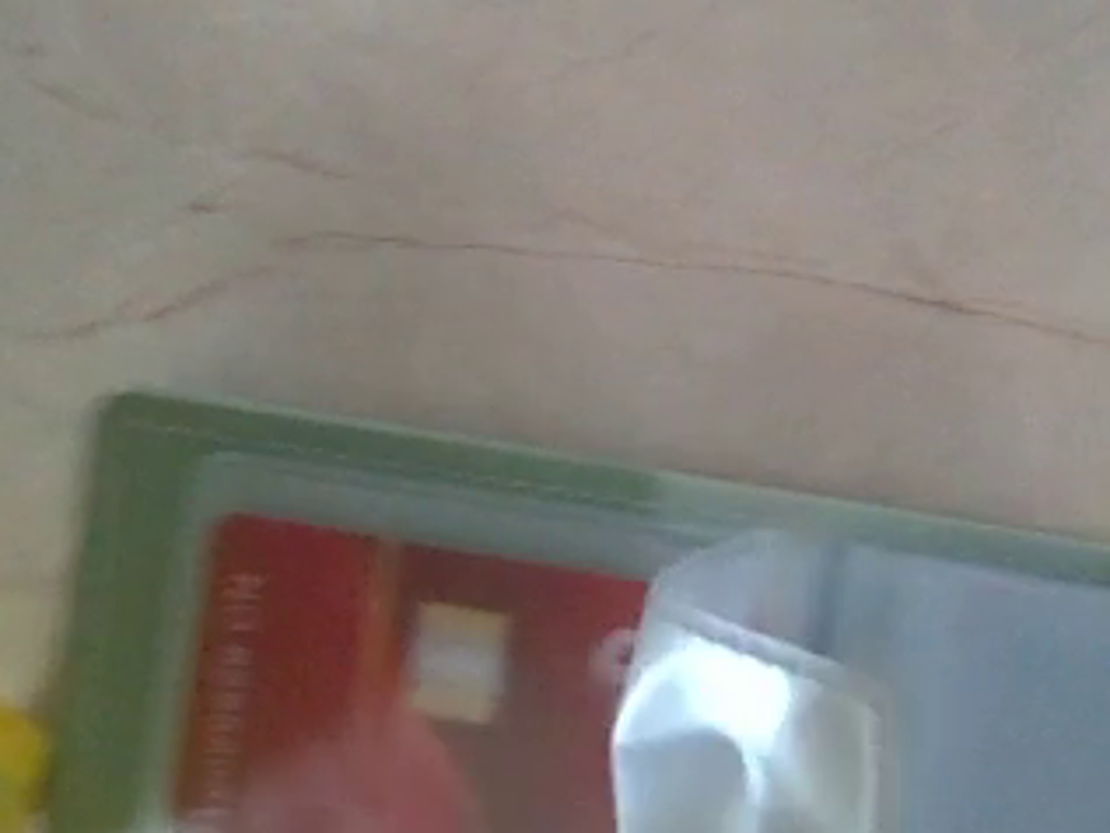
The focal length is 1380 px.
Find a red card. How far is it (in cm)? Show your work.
Pixel: (397, 722)
Opposite edges: (178, 777), (616, 831)
Size in pixels = √((616 − 178)² + (831 − 777)²) = 441 px
Physical size ≈ 4.7 cm
Distance from the camera = focal length × physical size / size in pixels = 1380 × 4.7 / 441 = 14.7 cm
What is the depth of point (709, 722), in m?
0.13
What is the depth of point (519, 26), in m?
0.14
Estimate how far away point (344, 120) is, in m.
0.14
